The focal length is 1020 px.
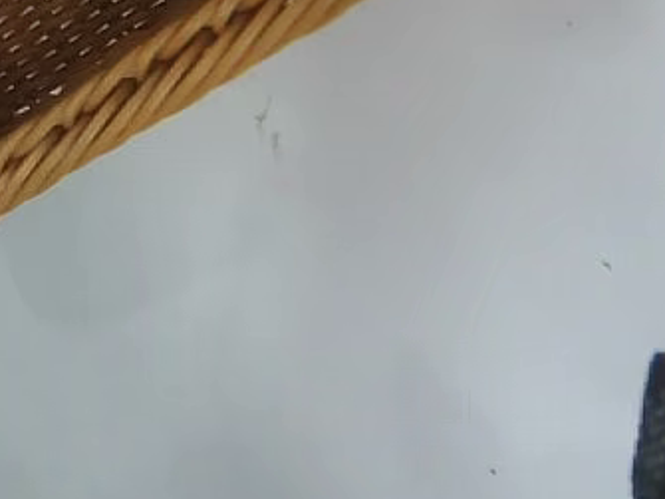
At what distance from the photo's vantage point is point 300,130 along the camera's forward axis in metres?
0.328

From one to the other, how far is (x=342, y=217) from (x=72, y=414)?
151mm

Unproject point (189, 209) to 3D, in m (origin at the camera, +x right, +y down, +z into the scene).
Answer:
(-0.050, -0.014, 0.355)

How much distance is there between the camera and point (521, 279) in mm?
303

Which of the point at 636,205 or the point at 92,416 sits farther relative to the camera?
the point at 92,416

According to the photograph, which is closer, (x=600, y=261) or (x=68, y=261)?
(x=600, y=261)

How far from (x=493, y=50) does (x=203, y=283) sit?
132 millimetres

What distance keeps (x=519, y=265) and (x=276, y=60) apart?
0.330 ft

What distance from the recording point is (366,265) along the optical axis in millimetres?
326

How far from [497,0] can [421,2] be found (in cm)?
2.3

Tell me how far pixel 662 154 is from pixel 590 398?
0.073 metres

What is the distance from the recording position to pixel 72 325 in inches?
15.45

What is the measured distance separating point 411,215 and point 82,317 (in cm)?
14.6

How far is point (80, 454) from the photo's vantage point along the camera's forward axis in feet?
1.332

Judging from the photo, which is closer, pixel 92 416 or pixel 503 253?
pixel 503 253

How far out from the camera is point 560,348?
0.302 m

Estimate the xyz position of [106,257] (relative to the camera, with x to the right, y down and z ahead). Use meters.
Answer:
(-0.084, 0.003, 0.377)

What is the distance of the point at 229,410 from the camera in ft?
1.192

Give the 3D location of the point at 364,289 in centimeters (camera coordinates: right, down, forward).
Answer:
(1.0, 1.2, 32.8)

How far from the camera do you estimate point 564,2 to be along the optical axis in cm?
28.1

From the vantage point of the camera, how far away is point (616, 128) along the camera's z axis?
0.282m
